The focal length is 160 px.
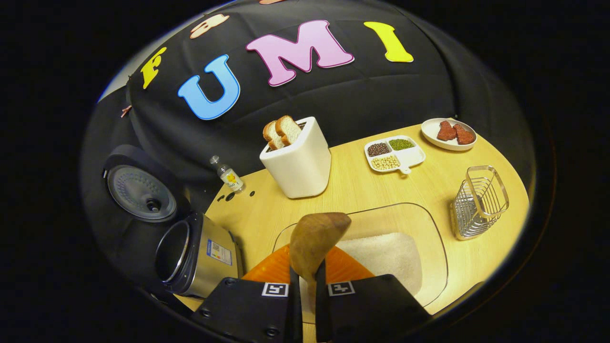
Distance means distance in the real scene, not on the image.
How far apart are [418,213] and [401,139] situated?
1.003ft

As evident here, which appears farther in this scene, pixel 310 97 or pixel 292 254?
pixel 310 97

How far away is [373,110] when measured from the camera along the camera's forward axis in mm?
534

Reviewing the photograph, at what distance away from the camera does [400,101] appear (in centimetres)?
49.5

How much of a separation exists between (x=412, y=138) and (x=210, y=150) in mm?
843

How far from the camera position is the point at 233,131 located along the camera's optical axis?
59.4 cm

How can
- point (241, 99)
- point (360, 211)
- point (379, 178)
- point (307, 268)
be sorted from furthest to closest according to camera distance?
1. point (241, 99)
2. point (379, 178)
3. point (360, 211)
4. point (307, 268)

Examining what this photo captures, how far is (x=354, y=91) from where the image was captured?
48.9 cm

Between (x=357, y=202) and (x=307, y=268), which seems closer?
(x=307, y=268)

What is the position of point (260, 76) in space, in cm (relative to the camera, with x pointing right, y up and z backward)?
(-17.1, 43.1, -45.4)

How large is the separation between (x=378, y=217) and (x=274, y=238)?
0.776ft

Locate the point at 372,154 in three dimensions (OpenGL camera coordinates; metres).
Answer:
(0.196, 0.070, -0.413)

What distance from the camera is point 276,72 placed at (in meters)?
0.444

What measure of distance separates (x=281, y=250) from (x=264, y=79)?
617 mm

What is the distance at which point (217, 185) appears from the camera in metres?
0.733

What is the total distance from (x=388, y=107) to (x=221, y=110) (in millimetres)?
711

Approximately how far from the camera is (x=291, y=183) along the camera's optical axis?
362 mm

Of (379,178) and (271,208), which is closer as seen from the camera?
(379,178)

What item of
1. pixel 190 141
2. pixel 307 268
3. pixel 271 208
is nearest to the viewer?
pixel 307 268

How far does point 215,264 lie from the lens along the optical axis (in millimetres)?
192

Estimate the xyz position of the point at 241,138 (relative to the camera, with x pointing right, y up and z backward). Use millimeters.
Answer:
(-282, 182, -618)

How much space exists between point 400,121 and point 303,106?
437 mm

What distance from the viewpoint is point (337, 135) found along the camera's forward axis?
1.985ft
